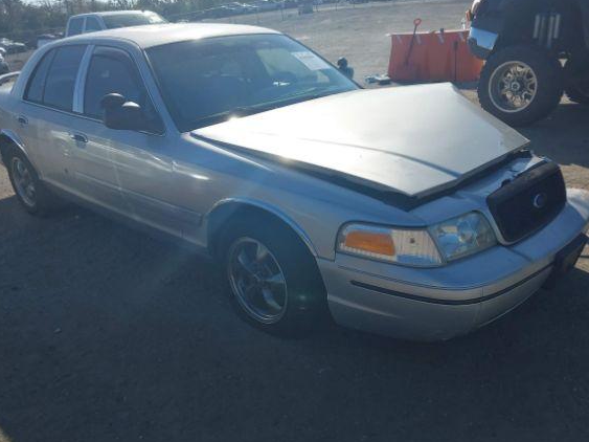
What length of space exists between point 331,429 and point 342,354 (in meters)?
0.54

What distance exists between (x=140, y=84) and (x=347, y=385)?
7.39 feet

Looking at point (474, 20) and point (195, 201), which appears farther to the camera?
point (474, 20)

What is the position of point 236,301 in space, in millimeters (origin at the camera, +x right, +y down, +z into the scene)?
(-339, 471, 3296)

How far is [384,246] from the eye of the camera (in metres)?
2.47

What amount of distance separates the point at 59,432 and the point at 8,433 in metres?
0.25

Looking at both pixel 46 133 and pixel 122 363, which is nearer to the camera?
pixel 122 363

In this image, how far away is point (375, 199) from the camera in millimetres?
2541

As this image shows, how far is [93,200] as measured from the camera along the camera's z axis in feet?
13.9

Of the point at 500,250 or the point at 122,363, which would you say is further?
the point at 122,363

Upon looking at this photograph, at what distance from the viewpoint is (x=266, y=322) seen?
10.3 feet

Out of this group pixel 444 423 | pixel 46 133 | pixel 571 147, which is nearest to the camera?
pixel 444 423

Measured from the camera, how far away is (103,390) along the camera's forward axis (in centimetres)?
289

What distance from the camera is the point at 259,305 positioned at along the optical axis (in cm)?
323

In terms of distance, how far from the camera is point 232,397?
2743 millimetres

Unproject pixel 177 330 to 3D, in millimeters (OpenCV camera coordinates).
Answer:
(-698, 651, 3340)

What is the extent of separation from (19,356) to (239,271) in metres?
1.36

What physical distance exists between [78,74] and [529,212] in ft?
10.9

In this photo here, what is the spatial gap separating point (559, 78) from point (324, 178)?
4822 millimetres

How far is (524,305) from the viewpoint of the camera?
316 cm

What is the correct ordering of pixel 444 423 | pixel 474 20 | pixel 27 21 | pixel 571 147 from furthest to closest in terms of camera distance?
1. pixel 27 21
2. pixel 474 20
3. pixel 571 147
4. pixel 444 423

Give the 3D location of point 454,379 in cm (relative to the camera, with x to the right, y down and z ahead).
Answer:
(78, 77, 272)

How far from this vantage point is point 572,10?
6432 millimetres
